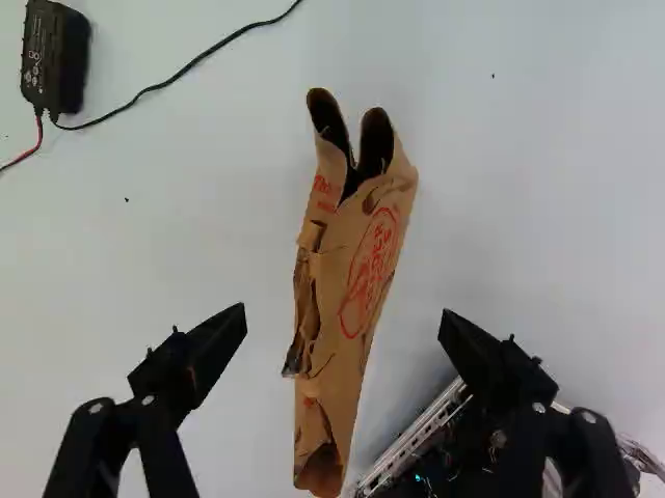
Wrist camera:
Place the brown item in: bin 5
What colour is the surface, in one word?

White

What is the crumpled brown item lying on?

On a white surface.

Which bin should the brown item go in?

Bin 5

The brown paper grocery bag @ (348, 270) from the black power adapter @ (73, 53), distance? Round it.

approx. 25 in

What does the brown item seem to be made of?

It seems to be made of paper.

